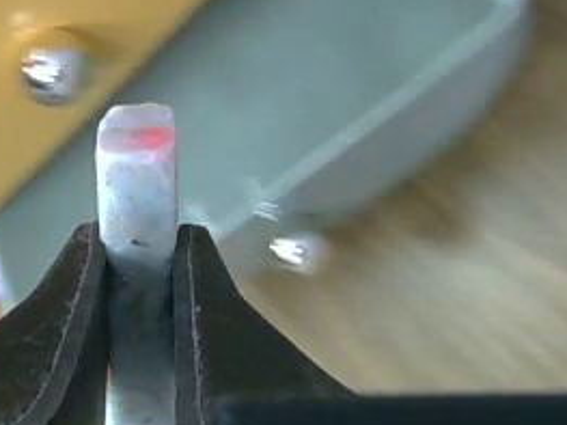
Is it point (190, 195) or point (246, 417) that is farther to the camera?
point (190, 195)

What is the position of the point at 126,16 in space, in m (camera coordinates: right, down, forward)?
(-0.047, -0.058, 0.245)

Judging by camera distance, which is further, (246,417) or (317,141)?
(317,141)

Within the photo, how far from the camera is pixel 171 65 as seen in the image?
0.352m

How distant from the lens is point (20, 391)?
78 mm

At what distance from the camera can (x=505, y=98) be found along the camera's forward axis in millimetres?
304

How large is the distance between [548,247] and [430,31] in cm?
8.5

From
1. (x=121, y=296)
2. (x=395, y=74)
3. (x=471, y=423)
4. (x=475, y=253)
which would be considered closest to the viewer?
(x=471, y=423)

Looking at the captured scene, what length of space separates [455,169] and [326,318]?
0.081 metres

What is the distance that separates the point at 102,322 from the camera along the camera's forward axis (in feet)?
0.375

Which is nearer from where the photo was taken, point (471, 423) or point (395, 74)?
point (471, 423)

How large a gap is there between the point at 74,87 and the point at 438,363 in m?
0.170

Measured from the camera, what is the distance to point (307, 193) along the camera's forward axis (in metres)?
0.258

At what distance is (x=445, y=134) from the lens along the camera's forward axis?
10.76 inches

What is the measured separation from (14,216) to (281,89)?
0.118 meters

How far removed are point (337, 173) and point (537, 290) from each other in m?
0.094

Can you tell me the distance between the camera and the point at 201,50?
345 mm

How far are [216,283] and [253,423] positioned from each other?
7.9cm

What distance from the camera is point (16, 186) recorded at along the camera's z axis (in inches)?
12.51

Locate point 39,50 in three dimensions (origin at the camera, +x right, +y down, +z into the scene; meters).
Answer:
(-0.069, -0.046, 0.232)

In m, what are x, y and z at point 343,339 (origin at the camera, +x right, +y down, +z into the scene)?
(0.023, 0.050, 0.346)

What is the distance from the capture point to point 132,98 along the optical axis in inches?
14.11

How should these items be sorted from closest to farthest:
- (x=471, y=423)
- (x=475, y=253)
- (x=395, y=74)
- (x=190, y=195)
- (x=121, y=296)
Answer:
1. (x=471, y=423)
2. (x=121, y=296)
3. (x=395, y=74)
4. (x=475, y=253)
5. (x=190, y=195)
